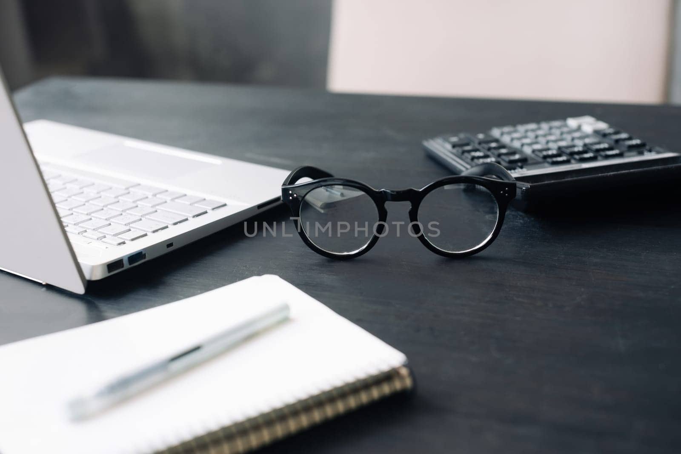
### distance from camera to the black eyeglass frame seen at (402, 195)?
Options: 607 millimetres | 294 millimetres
607 millimetres

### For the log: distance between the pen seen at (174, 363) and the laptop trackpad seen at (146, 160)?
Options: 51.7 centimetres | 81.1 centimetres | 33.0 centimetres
33.0 centimetres

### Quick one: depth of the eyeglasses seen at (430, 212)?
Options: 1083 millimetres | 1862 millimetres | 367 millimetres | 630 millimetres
630 millimetres

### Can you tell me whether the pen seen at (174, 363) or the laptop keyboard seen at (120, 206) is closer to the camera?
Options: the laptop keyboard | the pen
the pen

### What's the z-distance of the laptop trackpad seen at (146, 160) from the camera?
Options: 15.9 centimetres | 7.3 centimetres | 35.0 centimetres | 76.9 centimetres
76.9 centimetres

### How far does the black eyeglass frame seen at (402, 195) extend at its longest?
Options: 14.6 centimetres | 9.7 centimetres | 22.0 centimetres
14.6 centimetres

